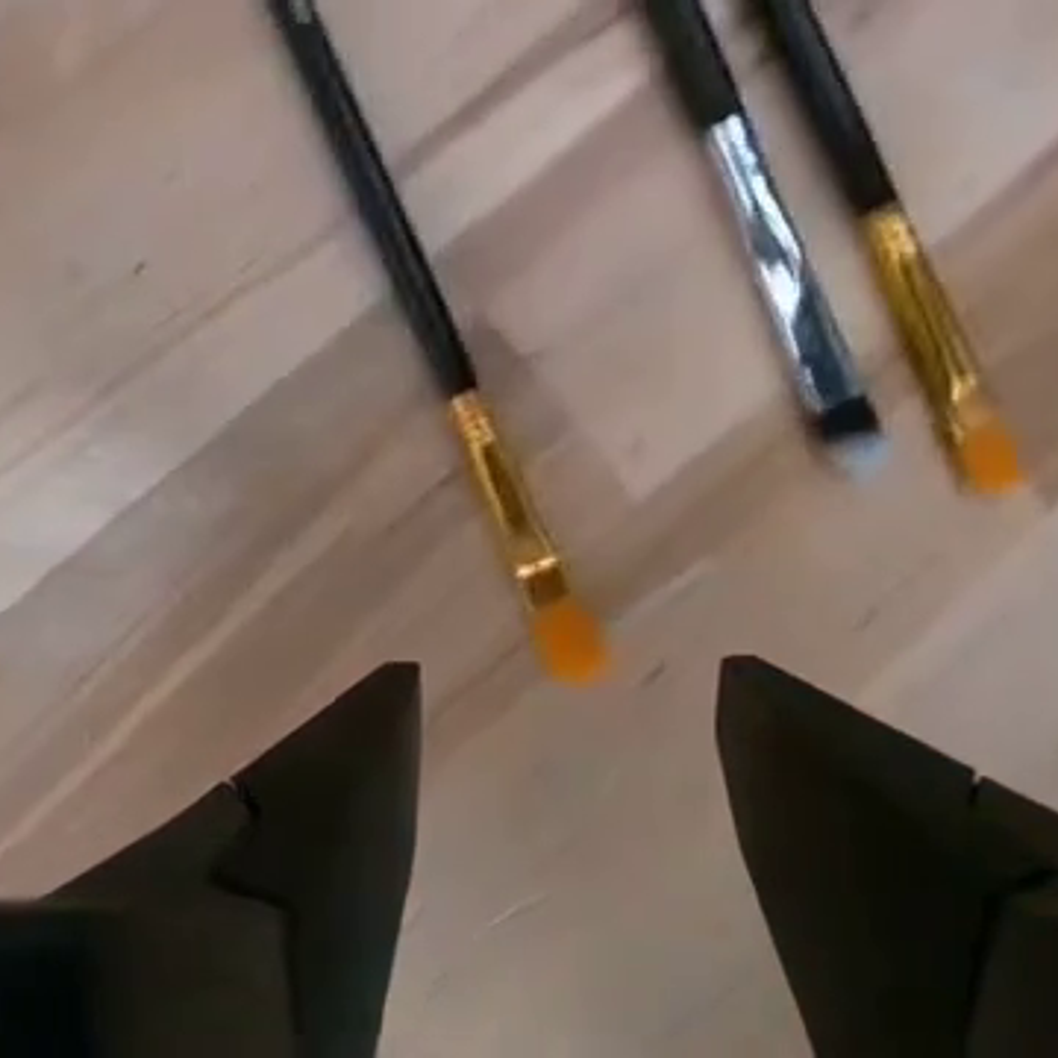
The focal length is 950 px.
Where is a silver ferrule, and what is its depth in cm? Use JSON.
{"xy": [824, 371], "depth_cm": 13.7}
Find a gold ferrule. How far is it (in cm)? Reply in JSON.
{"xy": [530, 556], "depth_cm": 13.0}
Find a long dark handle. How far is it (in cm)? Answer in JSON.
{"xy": [330, 89], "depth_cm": 12.0}
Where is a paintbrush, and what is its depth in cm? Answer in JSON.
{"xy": [571, 645], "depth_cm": 13.3}
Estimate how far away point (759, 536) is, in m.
0.138
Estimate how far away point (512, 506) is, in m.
0.129
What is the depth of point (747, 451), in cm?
13.7
